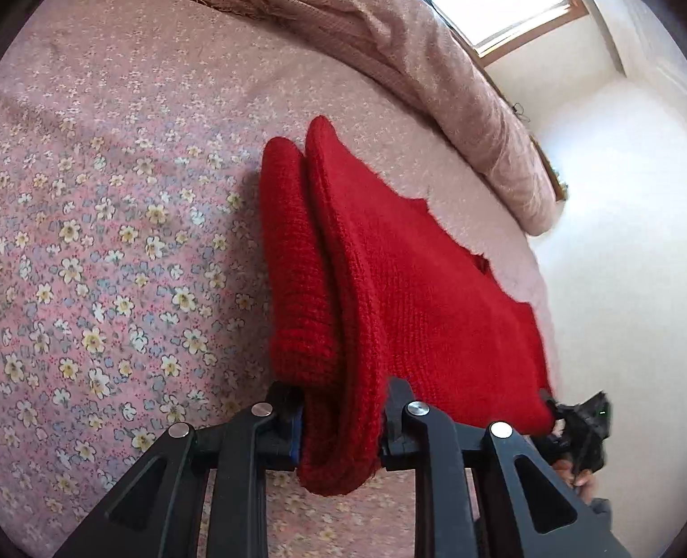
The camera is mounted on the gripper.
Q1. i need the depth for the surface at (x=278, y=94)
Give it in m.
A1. The surface at (x=278, y=94) sits about 0.206 metres away.

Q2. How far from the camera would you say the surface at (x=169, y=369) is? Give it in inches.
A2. Approximately 3.8 inches.

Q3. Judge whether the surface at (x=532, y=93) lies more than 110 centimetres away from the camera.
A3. Yes.

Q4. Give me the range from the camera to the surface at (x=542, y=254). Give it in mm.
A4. The depth is 1590 millimetres.

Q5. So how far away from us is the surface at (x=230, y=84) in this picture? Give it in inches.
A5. About 6.8 inches.

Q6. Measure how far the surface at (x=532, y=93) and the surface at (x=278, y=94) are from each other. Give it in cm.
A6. It comes to 278.4 centimetres.

